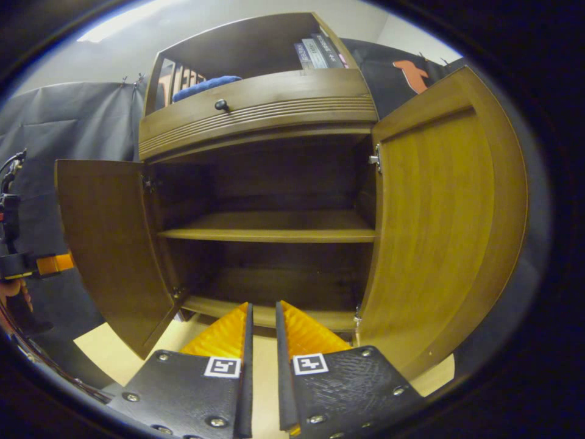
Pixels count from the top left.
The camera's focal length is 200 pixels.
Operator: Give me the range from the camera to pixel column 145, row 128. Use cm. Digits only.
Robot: 33
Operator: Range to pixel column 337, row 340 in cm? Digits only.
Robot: 9
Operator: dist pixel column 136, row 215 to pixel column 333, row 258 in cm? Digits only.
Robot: 61
